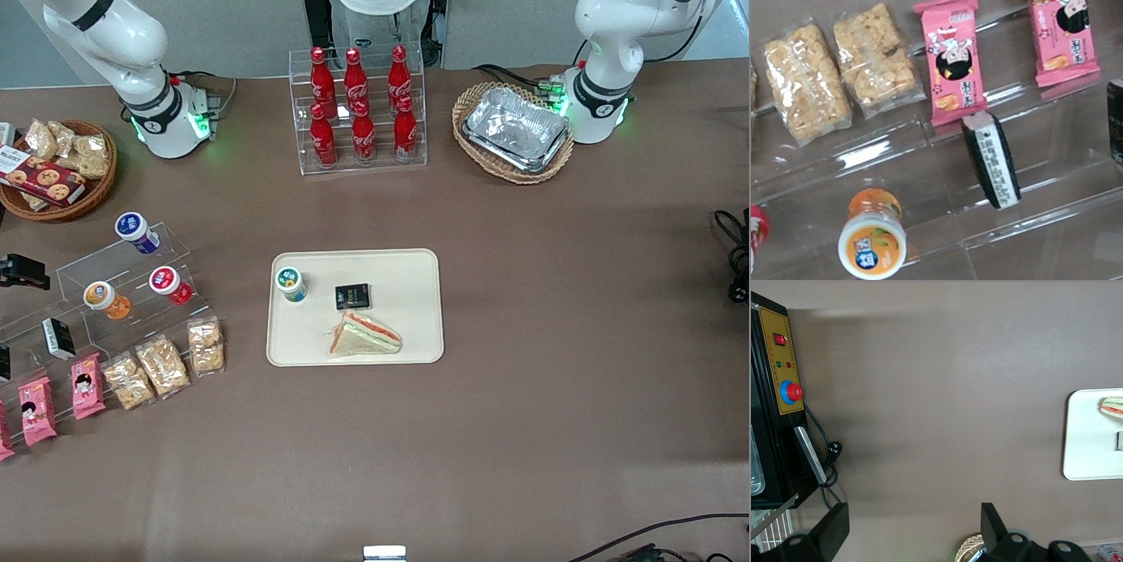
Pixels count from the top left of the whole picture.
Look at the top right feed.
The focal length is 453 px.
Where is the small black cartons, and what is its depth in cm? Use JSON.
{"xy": [991, 160], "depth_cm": 36.7}
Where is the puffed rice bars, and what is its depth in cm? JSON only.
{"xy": [804, 84], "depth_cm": 45.9}
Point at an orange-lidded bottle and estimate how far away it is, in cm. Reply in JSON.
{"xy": [873, 234], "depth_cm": 35.7}
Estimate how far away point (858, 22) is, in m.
0.453
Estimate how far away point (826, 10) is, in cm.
47.5
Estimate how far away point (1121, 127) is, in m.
0.378
